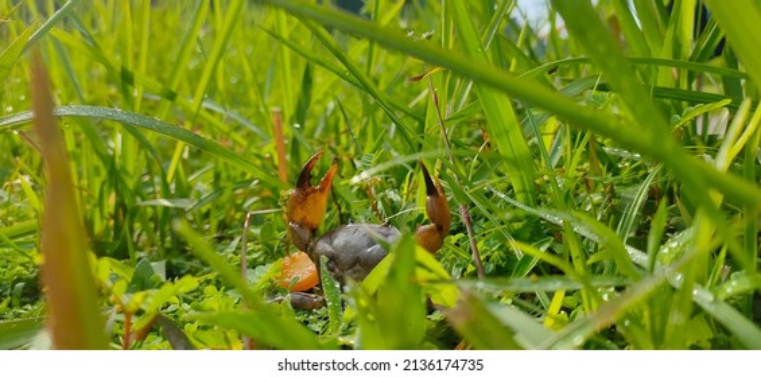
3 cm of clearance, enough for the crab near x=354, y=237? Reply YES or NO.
NO.

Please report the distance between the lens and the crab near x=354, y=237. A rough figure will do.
Its depth is about 52 cm.

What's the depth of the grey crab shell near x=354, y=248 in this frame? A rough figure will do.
That's 52 cm.

